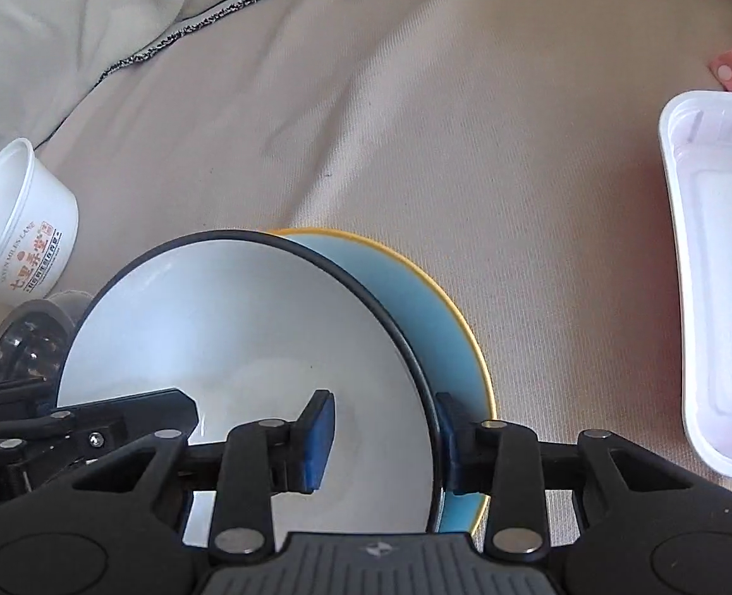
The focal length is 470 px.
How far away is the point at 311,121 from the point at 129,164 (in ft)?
0.587

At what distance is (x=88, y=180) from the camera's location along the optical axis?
14.57 inches

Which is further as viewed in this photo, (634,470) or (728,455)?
(728,455)

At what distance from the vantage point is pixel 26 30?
371mm

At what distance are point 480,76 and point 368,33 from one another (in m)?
0.095

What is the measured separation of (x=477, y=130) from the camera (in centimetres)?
24.2

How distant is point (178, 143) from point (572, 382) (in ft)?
1.037

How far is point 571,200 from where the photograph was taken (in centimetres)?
21.3

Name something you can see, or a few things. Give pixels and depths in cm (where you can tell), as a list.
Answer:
- white paper cup (11,231): 26.8 cm
- beige cloth-covered sofa (437,85): 26.0 cm
- yellow-rimmed blue plate (437,306)

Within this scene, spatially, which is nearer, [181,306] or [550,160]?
[181,306]

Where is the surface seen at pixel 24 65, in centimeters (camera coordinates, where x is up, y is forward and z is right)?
(27.7, 40.6, -41.6)

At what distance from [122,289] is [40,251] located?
9.19 inches

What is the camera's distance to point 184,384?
0.160 metres

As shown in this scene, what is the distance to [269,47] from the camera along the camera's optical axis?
33.0 cm

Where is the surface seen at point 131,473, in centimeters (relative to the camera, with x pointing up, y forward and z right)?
(-3.2, 7.4, -4.3)

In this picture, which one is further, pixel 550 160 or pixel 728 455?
pixel 550 160

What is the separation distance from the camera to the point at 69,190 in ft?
1.251

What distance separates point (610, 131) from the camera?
216mm
